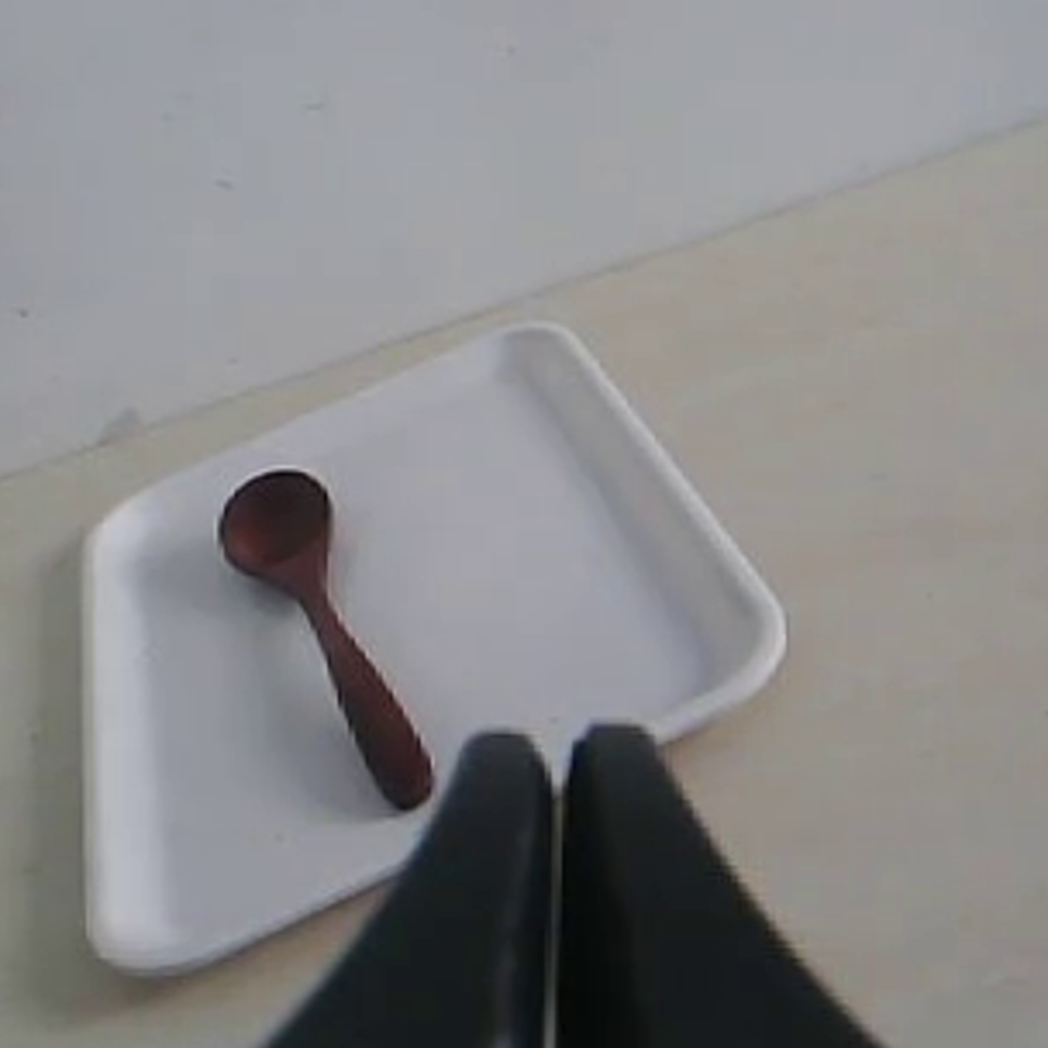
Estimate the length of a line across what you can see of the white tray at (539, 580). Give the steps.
True span ≈ 19.5 cm
Edges: (89, 768), (685, 480)
Span in the image = √((685 − 89)² + (768 − 480)²) = 662 px
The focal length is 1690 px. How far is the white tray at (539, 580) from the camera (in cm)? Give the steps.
Depth = focal length × true span / span in the image = 1690 × 19.5 / 662 = 49.8 cm
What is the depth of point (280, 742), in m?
0.489
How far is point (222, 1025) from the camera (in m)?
0.405
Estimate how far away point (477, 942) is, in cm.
8.6
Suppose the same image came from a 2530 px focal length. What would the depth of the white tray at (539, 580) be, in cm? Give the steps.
Depth = focal length × true span / span in the image = 2530 × 19.5 / 662 = 74.5 cm
